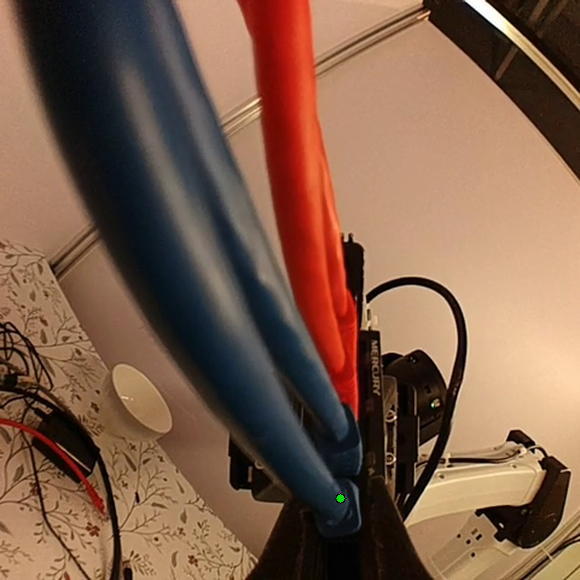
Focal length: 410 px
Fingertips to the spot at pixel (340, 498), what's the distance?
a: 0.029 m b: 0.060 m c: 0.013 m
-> a: 0.029 m
